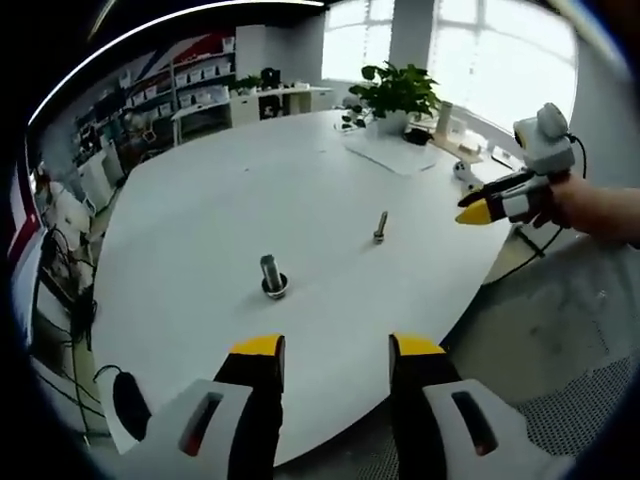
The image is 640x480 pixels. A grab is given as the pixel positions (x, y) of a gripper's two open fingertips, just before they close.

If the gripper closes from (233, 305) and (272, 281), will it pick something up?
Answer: No

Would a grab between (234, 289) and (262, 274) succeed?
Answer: No

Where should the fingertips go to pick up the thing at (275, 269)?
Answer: [[257, 283], [285, 268]]

